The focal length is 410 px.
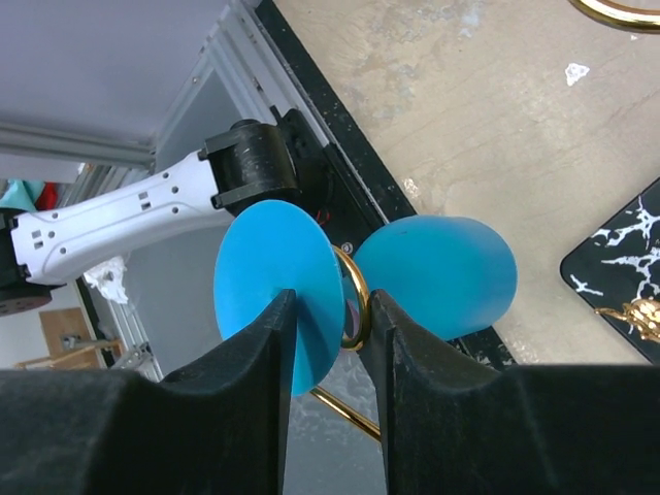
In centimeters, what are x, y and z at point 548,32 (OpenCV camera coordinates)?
(17.8, -18.6, 33.8)

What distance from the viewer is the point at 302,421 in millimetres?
80

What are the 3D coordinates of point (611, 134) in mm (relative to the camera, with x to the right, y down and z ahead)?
(217, -94, 317)

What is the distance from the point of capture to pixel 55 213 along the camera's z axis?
0.36 meters

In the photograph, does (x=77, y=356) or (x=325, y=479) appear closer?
(x=325, y=479)

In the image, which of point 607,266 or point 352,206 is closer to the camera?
point 607,266

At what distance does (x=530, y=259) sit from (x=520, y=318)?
5.4 centimetres

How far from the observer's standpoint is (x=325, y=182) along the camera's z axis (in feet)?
1.48

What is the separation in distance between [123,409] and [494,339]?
1.295 ft

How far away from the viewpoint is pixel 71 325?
2.46 m

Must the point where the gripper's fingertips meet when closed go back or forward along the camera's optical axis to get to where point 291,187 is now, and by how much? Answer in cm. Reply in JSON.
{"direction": "forward", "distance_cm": 21.3}

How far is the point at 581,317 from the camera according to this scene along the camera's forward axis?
337mm

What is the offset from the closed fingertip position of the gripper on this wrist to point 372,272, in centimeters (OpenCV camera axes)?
(2.0, -0.5, 6.5)

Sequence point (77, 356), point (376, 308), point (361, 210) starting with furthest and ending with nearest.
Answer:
point (77, 356) > point (361, 210) > point (376, 308)

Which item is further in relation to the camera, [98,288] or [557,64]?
[98,288]

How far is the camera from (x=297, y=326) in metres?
0.10

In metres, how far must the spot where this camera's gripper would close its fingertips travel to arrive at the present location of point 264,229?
0.04

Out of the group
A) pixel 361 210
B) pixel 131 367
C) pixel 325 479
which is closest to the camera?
pixel 361 210

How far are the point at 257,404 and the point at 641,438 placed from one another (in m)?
0.04

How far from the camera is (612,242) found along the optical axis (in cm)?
30.5

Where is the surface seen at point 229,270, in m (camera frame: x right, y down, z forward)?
(-0.045, 0.007, 0.171)

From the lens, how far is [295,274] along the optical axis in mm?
149

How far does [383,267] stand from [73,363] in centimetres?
265.3

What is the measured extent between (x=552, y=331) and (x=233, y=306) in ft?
0.97

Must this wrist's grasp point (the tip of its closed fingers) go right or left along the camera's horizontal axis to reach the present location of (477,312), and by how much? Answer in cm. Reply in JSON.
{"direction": "right", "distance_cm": 8.2}

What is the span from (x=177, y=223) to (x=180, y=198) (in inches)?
0.96

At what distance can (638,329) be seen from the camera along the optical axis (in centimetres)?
29.8
